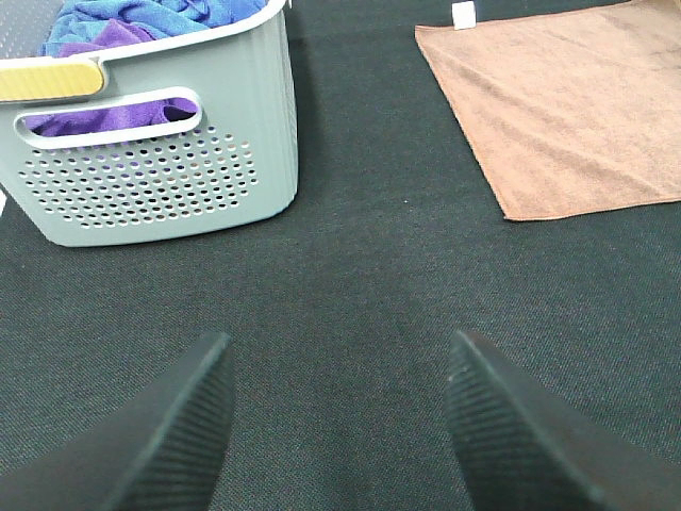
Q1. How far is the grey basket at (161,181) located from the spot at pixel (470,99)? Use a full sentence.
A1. From the grey basket at (161,181) to the spot at pixel (470,99) it is 34.6 cm.

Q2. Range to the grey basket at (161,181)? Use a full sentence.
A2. Looking through the camera, the grey basket at (161,181) is about 40.4 cm away.

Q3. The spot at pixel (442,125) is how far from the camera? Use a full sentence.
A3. Along the camera's viewing axis, the spot at pixel (442,125) is 54.9 cm out.

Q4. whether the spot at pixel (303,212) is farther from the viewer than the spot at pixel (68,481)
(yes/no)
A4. Yes.

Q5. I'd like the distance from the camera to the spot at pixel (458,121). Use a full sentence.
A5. The spot at pixel (458,121) is at a depth of 55.1 cm.

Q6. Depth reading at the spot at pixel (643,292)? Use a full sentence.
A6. Measured from the camera, the spot at pixel (643,292) is 40.9 cm away.

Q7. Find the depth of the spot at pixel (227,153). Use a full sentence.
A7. The image puts the spot at pixel (227,153) at a depth of 39.5 cm.

